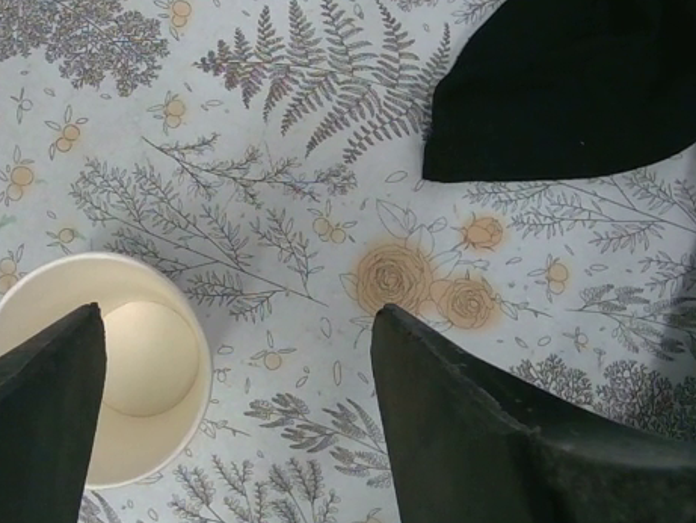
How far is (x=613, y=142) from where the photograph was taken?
374 mm

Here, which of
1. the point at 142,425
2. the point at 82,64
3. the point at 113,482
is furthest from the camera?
the point at 82,64

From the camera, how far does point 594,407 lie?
36.9 centimetres

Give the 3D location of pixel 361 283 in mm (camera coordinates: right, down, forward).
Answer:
(6, 12, 360)

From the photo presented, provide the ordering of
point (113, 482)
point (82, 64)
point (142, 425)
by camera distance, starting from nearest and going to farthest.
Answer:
point (113, 482), point (142, 425), point (82, 64)

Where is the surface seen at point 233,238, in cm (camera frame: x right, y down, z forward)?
(-6.3, -1.3, 35.4)

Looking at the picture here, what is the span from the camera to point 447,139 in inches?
14.11

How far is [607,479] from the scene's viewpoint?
5.9 centimetres

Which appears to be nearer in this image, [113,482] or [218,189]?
[113,482]

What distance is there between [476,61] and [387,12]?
2.28 inches

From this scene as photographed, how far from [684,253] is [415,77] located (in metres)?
0.173

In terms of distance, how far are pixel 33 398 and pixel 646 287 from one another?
35.1 cm

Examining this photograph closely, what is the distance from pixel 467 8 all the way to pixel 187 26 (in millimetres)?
161

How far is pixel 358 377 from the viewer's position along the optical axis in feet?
1.164

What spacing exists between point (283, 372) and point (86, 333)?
22.8 cm

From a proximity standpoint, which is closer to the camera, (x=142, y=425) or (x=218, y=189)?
(x=142, y=425)

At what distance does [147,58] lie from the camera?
35.7cm

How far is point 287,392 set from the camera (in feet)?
1.146

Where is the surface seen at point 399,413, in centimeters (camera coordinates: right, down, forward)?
(0.9, 2.9, 12.8)

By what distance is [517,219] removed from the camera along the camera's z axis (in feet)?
1.229

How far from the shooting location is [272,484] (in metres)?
0.343

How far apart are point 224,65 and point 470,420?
315 mm

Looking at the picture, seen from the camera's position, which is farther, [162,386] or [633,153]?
[633,153]
